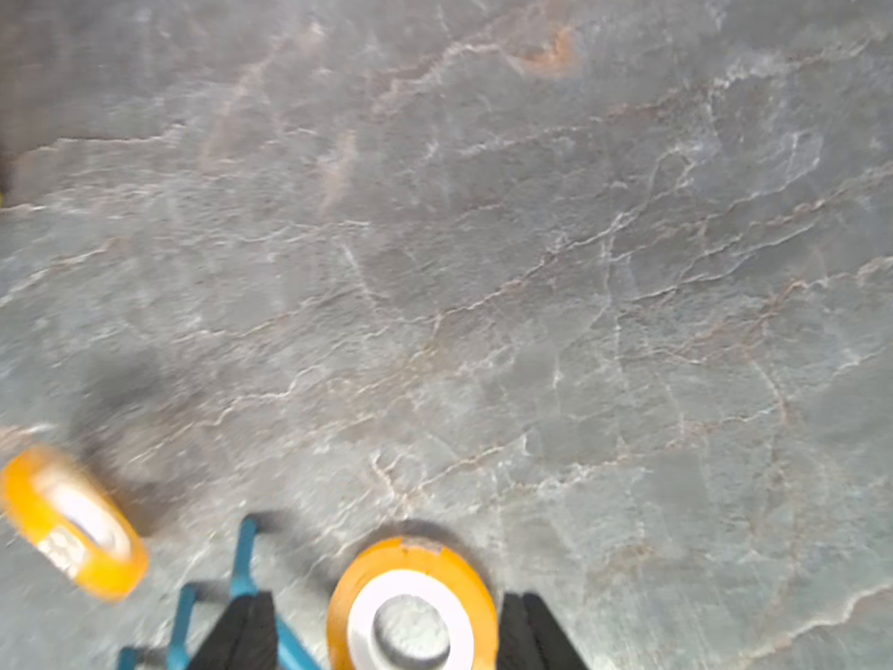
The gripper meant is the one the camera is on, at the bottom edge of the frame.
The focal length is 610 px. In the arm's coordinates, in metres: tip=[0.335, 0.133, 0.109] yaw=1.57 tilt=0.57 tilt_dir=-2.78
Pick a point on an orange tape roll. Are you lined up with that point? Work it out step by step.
Orange tape roll: at (52, 500)
Going straight down, the gripper lands at: (453, 480)
Gap right in the picture: about -0.120 m
Gap up in the picture: about -0.004 m
Picture right, in the arm's axes = (cos(yaw), sin(yaw)) = (cos(1.57), sin(1.57)) = (0.001, 1.000)
Picture up, in the arm's axes = (-sin(yaw), cos(yaw)) = (-1.000, 0.001)
Move = gap right * picture right + gap up * picture up = -0.120 * (0.001, 1.000) + (-0.004) * (-1.000, 0.001) = (0.004, -0.120) m
Goal = tip + move = (0.335, 0.133) + (0.004, -0.120) = (0.339, 0.013) m
Length of the move = sqrt(0.004^2 + (-0.120)^2) = 0.120 m
Lined up (within 0.02 m)? 0.120 >= 0.02, so no
